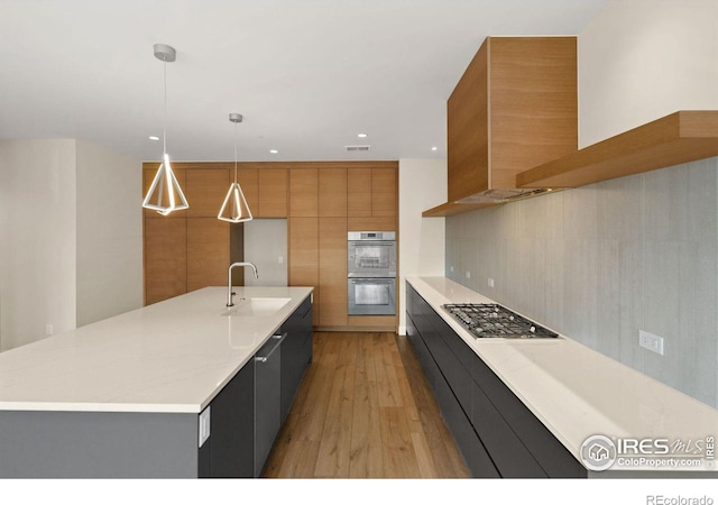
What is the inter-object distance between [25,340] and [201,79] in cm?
422

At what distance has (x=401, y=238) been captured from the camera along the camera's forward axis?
17.3 ft

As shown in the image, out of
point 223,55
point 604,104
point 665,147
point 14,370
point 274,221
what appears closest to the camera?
point 665,147

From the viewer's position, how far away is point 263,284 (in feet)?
19.7

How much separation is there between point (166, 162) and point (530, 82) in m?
2.20

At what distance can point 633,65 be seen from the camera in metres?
1.56

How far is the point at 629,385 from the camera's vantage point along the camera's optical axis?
1.43 metres

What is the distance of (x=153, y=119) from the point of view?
3.47 metres

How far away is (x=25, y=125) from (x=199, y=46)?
2940mm

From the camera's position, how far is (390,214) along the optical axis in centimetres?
536

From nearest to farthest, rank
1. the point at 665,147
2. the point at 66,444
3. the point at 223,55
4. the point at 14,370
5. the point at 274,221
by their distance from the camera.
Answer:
the point at 665,147
the point at 66,444
the point at 14,370
the point at 223,55
the point at 274,221

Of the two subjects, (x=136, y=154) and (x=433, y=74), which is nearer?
(x=433, y=74)

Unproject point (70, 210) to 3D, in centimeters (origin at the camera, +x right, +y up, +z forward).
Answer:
(-348, 51, 430)

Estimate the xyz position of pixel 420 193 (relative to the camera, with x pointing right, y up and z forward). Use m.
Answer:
(0.90, 0.87, 5.28)

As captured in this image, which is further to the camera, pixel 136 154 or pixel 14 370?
pixel 136 154

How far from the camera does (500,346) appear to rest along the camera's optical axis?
74.6 inches

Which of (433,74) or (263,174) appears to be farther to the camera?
(263,174)

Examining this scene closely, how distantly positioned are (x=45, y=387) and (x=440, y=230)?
4.71m

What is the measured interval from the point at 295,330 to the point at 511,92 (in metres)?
2.36

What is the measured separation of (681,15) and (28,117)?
4865 mm

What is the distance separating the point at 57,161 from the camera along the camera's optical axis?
428cm

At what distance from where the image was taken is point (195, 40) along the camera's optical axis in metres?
2.06

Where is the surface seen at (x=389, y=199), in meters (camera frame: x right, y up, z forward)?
(0.46, 0.80, 5.36)
